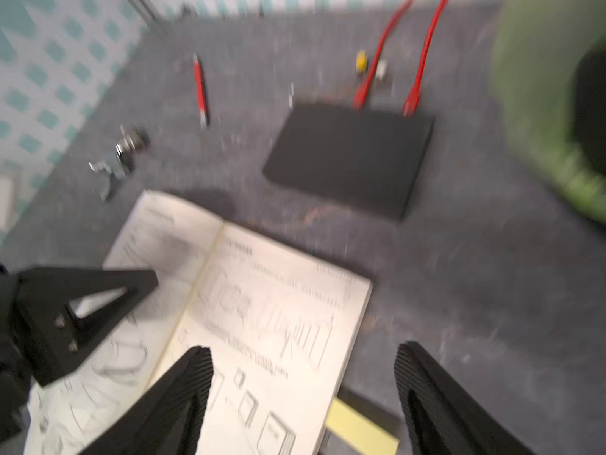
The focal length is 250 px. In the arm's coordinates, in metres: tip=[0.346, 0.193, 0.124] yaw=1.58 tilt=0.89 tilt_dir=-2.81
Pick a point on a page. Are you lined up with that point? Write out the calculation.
Page: at (274, 311)
Where the gripper would land if lowered straight down: (363, 344)
Gap right in the picture ≈ -0.083 m
Gap up in the picture ≈ 0.025 m
Picture right, in the arm's axes = (cos(yaw), sin(yaw)) = (cos(1.58), sin(1.58)) = (-0.009, 1.000)
Picture up, in the arm's axes = (-sin(yaw), cos(yaw)) = (-1.000, -0.009)
Move = gap right × picture right + gap up × picture up = -0.083 × (-0.009, 1.000) + 0.025 × (-1.000, -0.009) = (-0.024, -0.083) m
Goal = tip + move = (0.346, 0.193) + (-0.024, -0.083) = (0.322, 0.110) m
Length of the move = √((-0.024)² + (-0.083)²) = 0.086 m
Lined up (within 0.02 m)? 0.086 ≥ 0.02, so no
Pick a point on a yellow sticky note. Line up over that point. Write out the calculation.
Yellow sticky note: at (347, 424)
Where the gripper would land if lowered straight down: (363, 344)
Gap right in the picture ≈ -0.013 m
Gap up in the picture ≈ -0.052 m
Picture right, in the arm's axes = (cos(yaw), sin(yaw)) = (cos(1.58), sin(1.58)) = (-0.009, 1.000)
Picture up, in the arm's axes = (-sin(yaw), cos(yaw)) = (-1.000, -0.009)
Move = gap right × picture right + gap up × picture up = -0.013 × (-0.009, 1.000) + (-0.052) × (-1.000, -0.009) = (0.052, -0.013) m
Goal = tip + move = (0.346, 0.193) + (0.052, -0.013) = (0.398, 0.180) m
Length of the move = √(0.052² + (-0.013)²) = 0.054 m
Already lined up (within 0.02 m)? 0.054 ≥ 0.02, so no
